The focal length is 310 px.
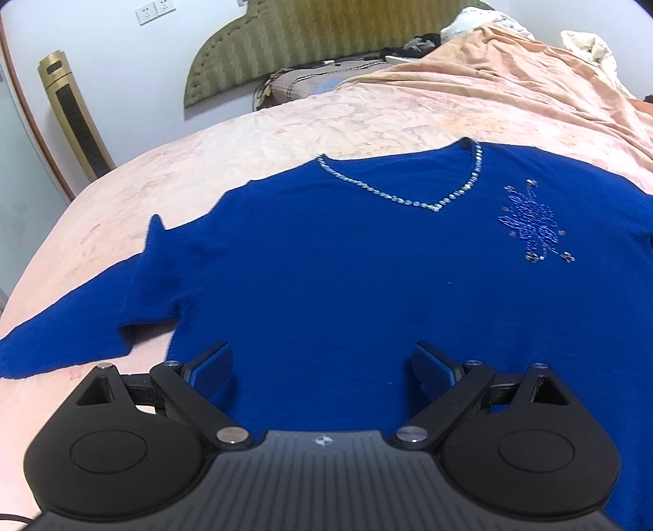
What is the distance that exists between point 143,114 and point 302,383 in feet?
4.67

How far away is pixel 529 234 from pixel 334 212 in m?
0.15

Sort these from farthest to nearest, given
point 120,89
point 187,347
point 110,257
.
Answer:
point 120,89 → point 110,257 → point 187,347

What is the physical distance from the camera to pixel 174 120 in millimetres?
1144

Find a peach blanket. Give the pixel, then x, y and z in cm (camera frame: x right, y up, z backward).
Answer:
[509, 70], at (40.2, 43.1, -45.8)

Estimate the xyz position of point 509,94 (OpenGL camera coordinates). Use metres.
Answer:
(0.304, 0.286, -0.366)

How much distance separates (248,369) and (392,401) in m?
0.08

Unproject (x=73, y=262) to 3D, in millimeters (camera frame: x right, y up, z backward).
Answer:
(-349, 12, -323)

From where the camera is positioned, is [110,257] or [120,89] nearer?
[110,257]

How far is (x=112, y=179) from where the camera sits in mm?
510

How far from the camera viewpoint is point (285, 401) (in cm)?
15.0

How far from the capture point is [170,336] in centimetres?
21.2

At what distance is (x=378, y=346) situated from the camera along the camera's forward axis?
0.16 m

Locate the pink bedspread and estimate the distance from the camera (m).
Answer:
(285, 135), 0.412 m

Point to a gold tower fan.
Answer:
(76, 119)

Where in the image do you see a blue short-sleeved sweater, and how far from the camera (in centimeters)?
(326, 277), 19.7 centimeters

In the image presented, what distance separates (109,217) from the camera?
368mm

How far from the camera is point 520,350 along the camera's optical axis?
0.443 ft

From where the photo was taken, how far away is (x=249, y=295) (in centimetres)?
20.5

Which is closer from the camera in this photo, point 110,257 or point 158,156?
point 110,257

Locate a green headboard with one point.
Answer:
(326,41)

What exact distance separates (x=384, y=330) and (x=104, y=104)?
1488 mm
